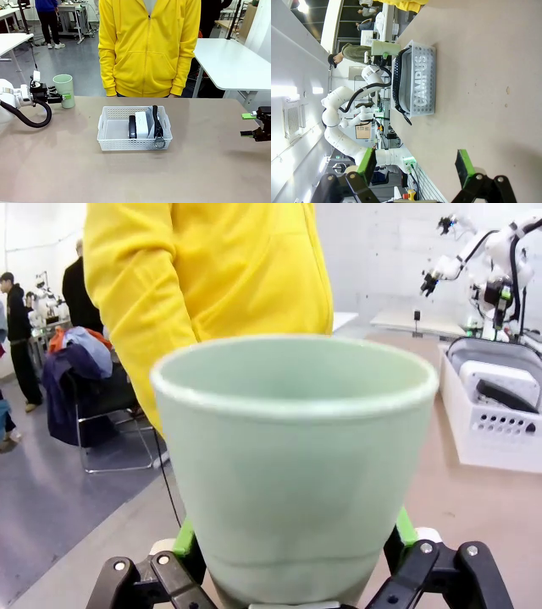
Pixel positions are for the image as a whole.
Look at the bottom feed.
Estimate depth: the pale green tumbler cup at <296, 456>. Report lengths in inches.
Roughly 2.3 inches.
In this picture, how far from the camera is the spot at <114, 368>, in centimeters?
Roughly 213.5 centimeters.
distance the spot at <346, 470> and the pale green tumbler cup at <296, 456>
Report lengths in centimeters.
Roughly 1.2 centimeters.
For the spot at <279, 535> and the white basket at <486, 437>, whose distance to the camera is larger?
The white basket at <486, 437>.
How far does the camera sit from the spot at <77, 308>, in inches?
Roughly 92.7 inches.
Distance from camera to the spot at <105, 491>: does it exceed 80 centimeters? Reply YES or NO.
YES.
